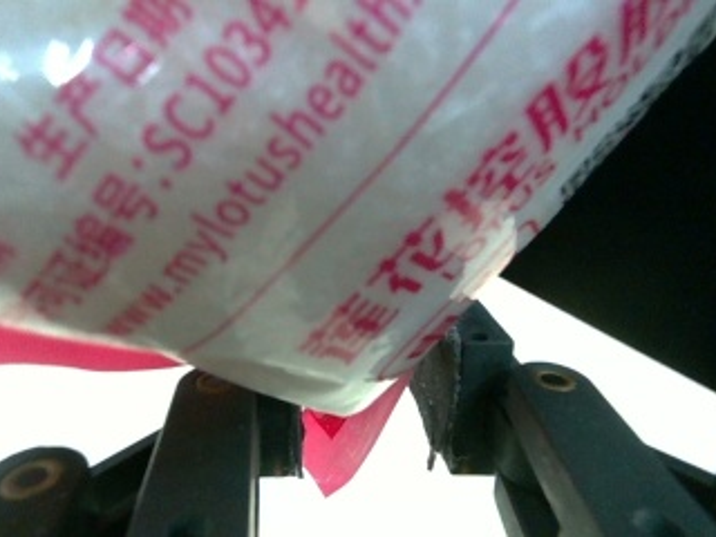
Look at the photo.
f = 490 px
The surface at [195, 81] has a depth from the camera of 4.0 cm.
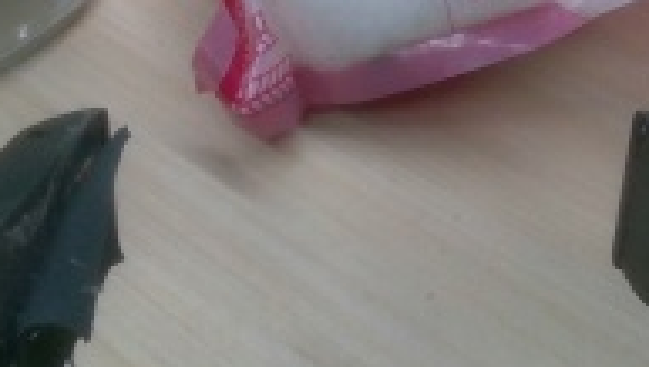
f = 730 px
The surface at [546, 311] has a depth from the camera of 16.3 cm.
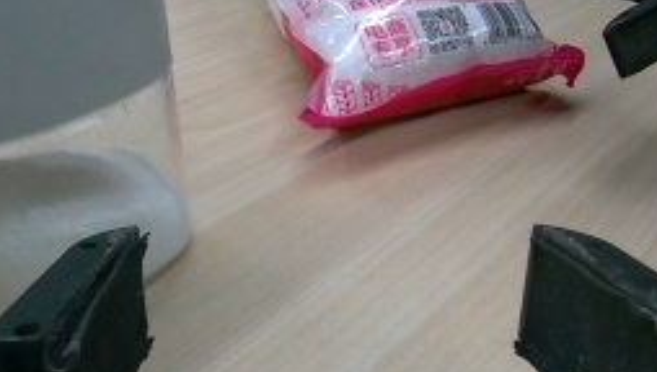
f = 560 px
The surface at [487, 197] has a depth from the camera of 23.6 cm.
